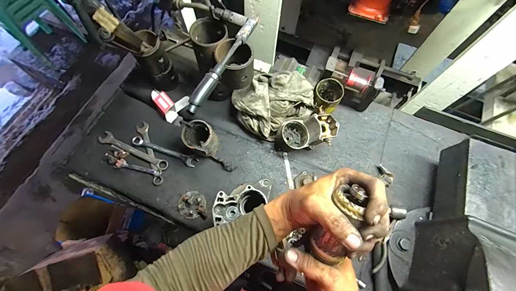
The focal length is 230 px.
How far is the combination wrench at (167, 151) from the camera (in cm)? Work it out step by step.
Edges: (131, 139), (194, 164)
Actual size parallel to the image plane ≈ 19.8 cm
Size in pixels = √((194 − 131)² + (164 − 139)²) = 68 px
Distance from the camera = focal length × actual size ÷ size in pixels = 230 × 19.8 ÷ 68 = 67.0 cm
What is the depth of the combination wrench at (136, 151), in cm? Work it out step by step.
Edges: (99, 136), (167, 167)
Actual size parallel to the image plane ≈ 21.7 cm
Size in pixels = √((167 − 99)² + (167 − 136)²) = 75 px
Distance from the camera = focal length × actual size ÷ size in pixels = 230 × 21.7 ÷ 75 = 66.5 cm
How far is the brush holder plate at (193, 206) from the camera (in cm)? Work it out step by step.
Edges: (177, 205), (206, 205)
Actual size parallel to the image plane ≈ 7.8 cm
Size in pixels = 206 − 177 = 29 px
Distance from the camera = focal length × actual size ÷ size in pixels = 230 × 7.8 ÷ 29 = 61.9 cm
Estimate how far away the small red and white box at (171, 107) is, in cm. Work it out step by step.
Edges: (150, 96), (189, 103)
Actual size parallel to the image plane ≈ 12.1 cm
Size in pixels = √((189 − 150)² + (103 − 96)²) = 40 px
Distance from the camera = focal length × actual size ÷ size in pixels = 230 × 12.1 ÷ 40 = 69.6 cm
